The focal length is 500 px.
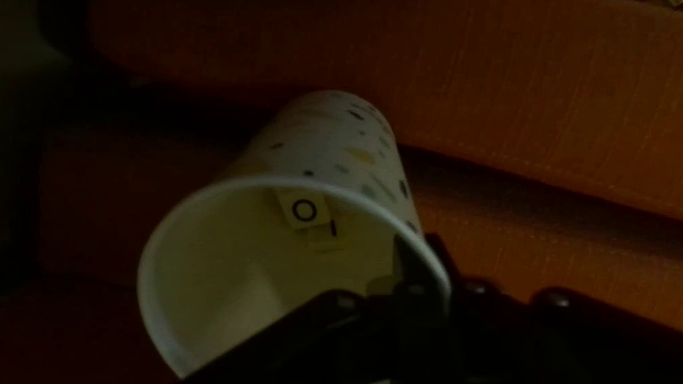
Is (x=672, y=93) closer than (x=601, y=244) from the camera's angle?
Yes

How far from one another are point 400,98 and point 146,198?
0.14m

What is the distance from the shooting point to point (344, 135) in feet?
0.53

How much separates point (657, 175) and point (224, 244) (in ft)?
0.61

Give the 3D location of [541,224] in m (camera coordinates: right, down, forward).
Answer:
(0.095, 0.015, 0.240)

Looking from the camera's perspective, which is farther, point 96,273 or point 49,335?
point 96,273

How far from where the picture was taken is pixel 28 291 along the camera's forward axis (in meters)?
0.26

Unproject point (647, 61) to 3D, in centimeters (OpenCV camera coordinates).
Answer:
(12.5, -5.4, 21.1)

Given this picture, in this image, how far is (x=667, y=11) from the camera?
0.720ft

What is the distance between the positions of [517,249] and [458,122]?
0.217ft

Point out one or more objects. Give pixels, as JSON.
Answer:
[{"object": "letter block", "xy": [304, 211]}]

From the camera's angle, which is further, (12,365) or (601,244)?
(601,244)

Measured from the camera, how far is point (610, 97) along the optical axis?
21.5 centimetres

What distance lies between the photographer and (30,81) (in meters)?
0.28

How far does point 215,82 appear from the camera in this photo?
240 mm

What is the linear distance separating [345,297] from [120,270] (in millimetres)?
191

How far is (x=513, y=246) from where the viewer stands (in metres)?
0.24

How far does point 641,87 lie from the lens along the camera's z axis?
0.698ft
